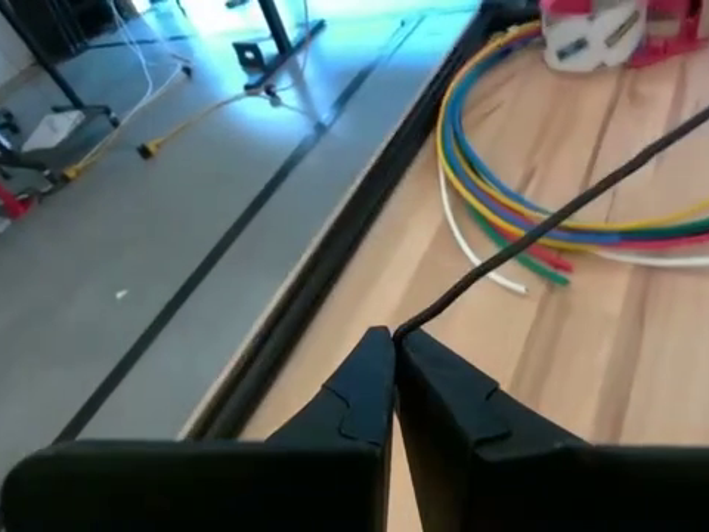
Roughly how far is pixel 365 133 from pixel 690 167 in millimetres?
1757

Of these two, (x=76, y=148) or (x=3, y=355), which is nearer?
(x=3, y=355)

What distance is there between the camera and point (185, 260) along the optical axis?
1773mm

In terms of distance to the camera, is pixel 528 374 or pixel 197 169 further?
pixel 197 169

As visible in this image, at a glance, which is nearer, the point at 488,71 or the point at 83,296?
the point at 488,71

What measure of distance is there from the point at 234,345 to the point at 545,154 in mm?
1209

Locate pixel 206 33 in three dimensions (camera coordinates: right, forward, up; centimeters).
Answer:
(-108.0, 343.4, 169.0)

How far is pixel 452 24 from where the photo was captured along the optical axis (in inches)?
97.46

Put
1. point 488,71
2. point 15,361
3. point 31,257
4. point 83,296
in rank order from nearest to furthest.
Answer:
1. point 488,71
2. point 15,361
3. point 83,296
4. point 31,257

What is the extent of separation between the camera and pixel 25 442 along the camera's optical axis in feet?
4.583

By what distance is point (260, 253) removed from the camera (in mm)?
1683

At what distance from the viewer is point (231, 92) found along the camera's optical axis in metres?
2.674

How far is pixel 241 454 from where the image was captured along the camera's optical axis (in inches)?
1.37

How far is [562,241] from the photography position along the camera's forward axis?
0.314m

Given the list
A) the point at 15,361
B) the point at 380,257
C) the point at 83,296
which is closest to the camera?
the point at 380,257

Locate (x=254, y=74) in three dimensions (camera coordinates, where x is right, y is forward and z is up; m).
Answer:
(-0.570, 2.709, 1.090)

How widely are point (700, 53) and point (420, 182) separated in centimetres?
26.2

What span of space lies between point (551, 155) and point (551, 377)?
0.640 ft

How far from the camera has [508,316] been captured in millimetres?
298

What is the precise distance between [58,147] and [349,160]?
68.83 inches

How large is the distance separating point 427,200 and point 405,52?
2267mm

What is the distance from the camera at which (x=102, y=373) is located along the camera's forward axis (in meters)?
1.507

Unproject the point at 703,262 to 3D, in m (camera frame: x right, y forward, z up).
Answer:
(0.202, 0.280, 0.002)
